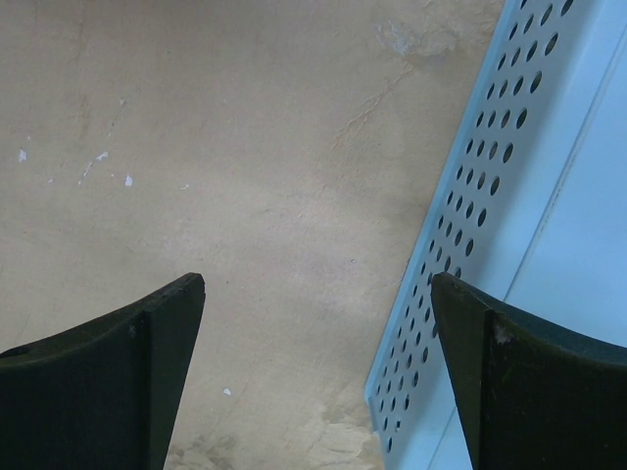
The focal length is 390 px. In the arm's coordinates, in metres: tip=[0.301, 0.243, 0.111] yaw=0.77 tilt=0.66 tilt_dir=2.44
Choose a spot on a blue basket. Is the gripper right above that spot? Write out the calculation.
Blue basket: pixel (525, 220)
Spot straight below the gripper: (331, 229)
Gap right in the image: about 0.085 m
Gap up in the image: about 0.020 m
Image right, in the arm's axes = (cos(yaw), sin(yaw)) = (cos(0.77), sin(0.77)) = (0.718, 0.696)
Image up, in the arm's axes = (-sin(yaw), cos(yaw)) = (-0.696, 0.718)
Move = gap right * image right + gap up * image up = 0.085 * (0.718, 0.696) + 0.020 * (-0.696, 0.718) = (0.047, 0.074) m
Goal = tip + move = (0.301, 0.243) + (0.047, 0.074) = (0.348, 0.317) m
Length of the move = sqrt(0.047^2 + 0.074^2) = 0.088 m
Lined up (within 0.02 m)? 0.088 >= 0.02, so no
